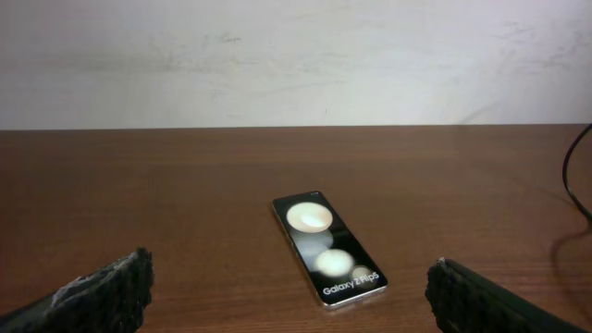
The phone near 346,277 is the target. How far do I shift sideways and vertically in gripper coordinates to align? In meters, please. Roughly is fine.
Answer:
It's 0.05 m right and 0.16 m down in the gripper's frame.
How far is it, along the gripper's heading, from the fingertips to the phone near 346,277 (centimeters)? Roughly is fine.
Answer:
That'd be 15 cm.
